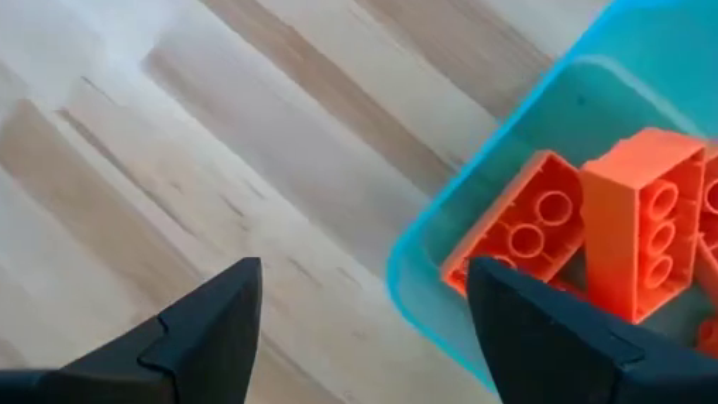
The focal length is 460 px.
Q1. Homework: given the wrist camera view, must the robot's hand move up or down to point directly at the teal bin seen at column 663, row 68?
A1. Up.

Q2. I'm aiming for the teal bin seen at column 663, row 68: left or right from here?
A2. Right.

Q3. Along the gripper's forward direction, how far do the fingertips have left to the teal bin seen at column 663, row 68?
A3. ~97 mm.

